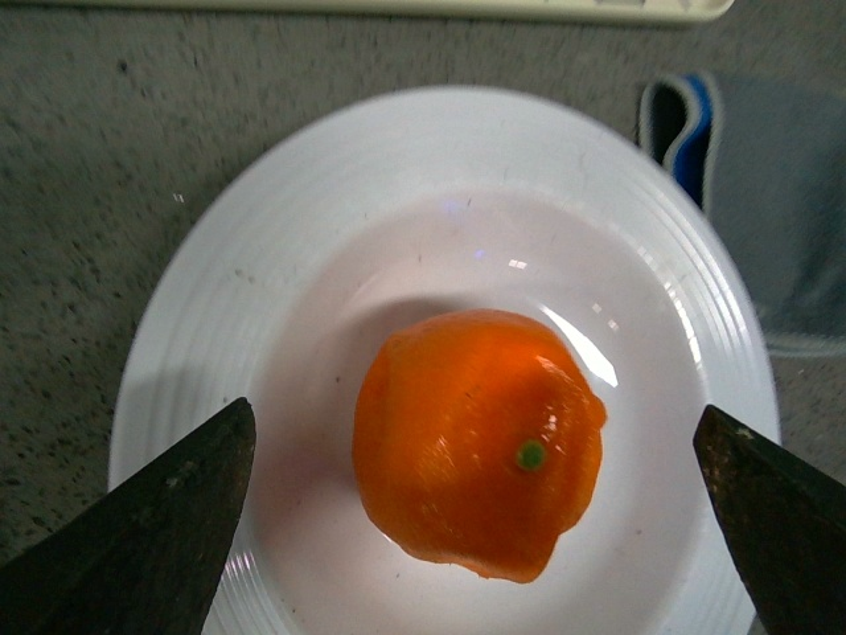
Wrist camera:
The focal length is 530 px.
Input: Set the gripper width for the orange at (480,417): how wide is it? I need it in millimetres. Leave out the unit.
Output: 62
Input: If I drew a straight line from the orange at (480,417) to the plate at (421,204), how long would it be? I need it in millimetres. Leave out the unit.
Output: 74
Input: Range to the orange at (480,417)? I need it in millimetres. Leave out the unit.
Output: 122
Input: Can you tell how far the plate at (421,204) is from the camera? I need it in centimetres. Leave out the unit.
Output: 16.5
